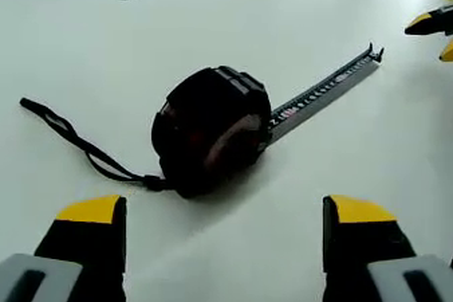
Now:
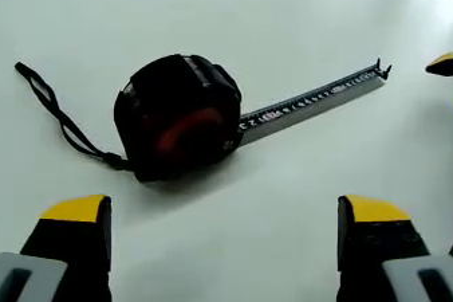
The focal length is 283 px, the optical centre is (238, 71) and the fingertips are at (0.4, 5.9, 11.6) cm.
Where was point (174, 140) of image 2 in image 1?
[218, 152]
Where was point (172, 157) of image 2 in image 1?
[216, 169]
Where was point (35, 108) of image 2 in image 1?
[54, 141]
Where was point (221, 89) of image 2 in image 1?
[257, 94]
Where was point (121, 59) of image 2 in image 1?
[126, 79]
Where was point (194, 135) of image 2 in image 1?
[234, 144]
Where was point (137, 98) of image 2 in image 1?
[175, 117]
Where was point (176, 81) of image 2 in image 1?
[215, 94]
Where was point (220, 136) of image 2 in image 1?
[255, 140]
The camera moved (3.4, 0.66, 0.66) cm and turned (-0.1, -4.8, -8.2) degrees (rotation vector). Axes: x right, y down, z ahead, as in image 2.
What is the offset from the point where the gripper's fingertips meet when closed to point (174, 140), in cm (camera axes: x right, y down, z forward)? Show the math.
In image 1: (218, 152)
Lens distortion: small
Without the rotation = (218, 152) rotated by (0.1, 4.8, 8.2) degrees = (230, 149)
Disparity in x = 230 − 174 = 56 px
Pixels from centre = 230 − 238 = -8 px
Depth = (focal length × move right − pixels from centre × move ahead) / disparity = (283 × 3.4 − (-8) × 0.66) / 56 = (962.2 − (-5.28)) / 56 = 967.48 / 56 = 17.3 cm
Right of the camera = (x − centre x) × depth / focal length = (174 − 238) × 17.3 / 283 = -3.9 cm
Down from the camera = (y − centre y) × depth / focal length = (140 − 71) × 17.3 / 283 = 4.2 cm
Offset = (right, down, depth) − fingertips = (-3.9, 4.2, 17.3) − (0.4, 5.9, 11.6) = (-4.3, -1.7, 5.7) cm
Is that point where the fingertips would close? no
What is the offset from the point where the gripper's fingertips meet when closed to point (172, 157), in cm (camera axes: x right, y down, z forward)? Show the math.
In image 1: (216, 169)
Lens distortion: small
Without the rotation = (216, 169) rotated by (0.1, 4.8, 8.2) degrees = (226, 166)
Disparity in x = 226 − 172 = 54 px
Pixels from centre = 226 − 238 = -12 px
Depth = (focal length × move right − pixels from centre × move ahead) / disparity = (283 × 3.4 − (-12) × 0.66) / 54 = (962.2 − (-7.92)) / 54 = 970.12 / 54 = 18.0 cm
Right of the camera ≈ -4.4 cm
Down from the camera ≈ 5.7 cm
Offset = (right, down, depth) − fingertips = (-4.4, 5.7, 18.0) − (0.4, 5.9, 11.6) = (-4.8, -0.2, 6.4) cm
Is that point where the fingertips would close? no
